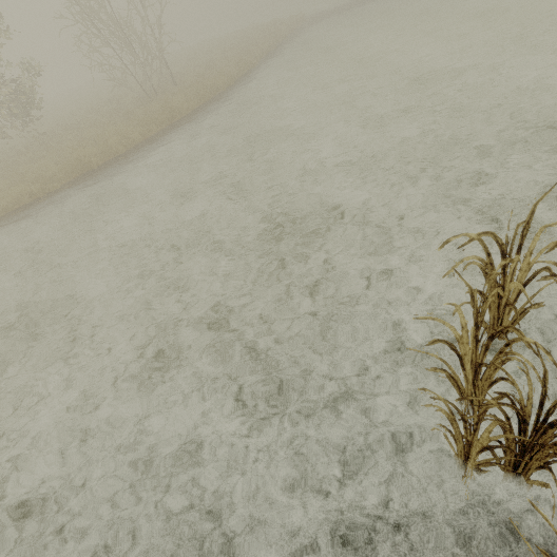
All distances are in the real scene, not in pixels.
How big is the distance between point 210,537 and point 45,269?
7.46 m

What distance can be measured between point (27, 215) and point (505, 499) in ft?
45.2

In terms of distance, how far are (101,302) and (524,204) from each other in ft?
23.6

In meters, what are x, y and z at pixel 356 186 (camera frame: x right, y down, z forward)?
(1.55, -1.82, 6.60)

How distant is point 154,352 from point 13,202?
11.1 meters

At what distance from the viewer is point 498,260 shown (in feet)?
13.6

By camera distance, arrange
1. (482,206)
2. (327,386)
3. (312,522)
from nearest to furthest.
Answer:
(312,522) < (327,386) < (482,206)

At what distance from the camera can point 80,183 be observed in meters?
12.4

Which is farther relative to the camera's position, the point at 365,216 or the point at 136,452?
the point at 365,216

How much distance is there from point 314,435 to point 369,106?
945 centimetres

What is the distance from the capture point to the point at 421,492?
2690 mm

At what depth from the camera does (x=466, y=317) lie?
12.2 feet

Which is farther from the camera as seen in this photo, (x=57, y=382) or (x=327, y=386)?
(x=57, y=382)

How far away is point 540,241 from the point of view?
4.14 metres

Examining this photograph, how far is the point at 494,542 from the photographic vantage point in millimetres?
2302

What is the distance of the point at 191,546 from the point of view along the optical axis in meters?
2.99

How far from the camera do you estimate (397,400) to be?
3.30 metres

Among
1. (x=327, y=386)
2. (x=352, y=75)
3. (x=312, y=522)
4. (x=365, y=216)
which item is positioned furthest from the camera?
(x=352, y=75)

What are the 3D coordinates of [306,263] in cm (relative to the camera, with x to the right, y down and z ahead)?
(46, -24, 533)

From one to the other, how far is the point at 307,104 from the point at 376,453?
447 inches

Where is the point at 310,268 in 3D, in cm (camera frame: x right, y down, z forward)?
(52, -15, 521)

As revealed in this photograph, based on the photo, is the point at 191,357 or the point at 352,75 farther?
the point at 352,75

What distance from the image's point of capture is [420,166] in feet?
21.0
